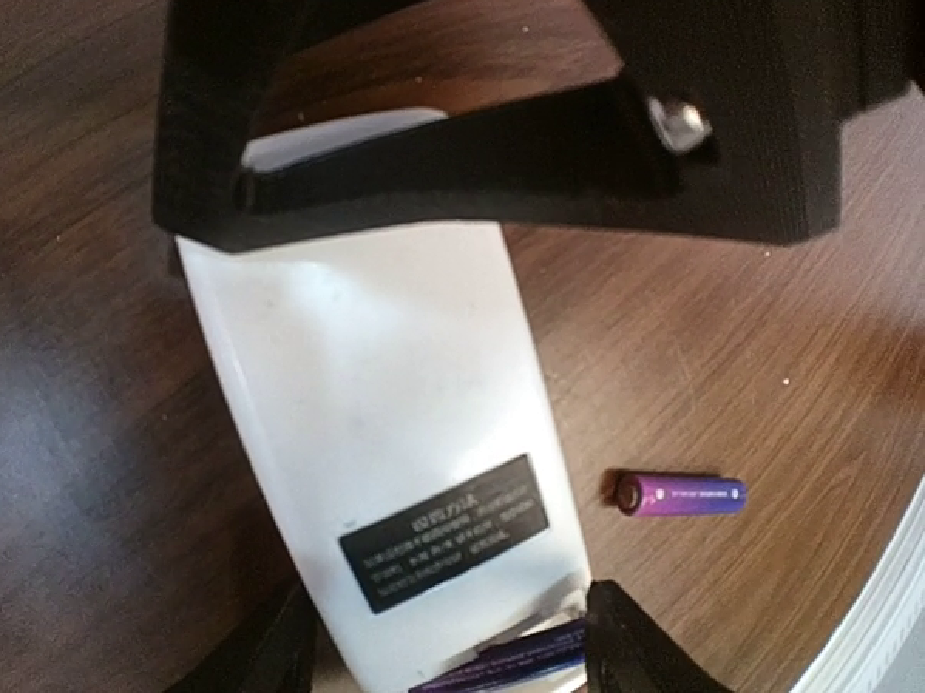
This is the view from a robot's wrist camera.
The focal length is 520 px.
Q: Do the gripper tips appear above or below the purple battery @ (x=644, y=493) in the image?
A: Below
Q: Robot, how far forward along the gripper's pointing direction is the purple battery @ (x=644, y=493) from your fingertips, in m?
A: ~0.025 m
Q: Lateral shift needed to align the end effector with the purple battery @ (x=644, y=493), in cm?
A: Right: 4.6 cm
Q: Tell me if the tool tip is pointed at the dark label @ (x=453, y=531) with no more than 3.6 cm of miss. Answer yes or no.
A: Yes
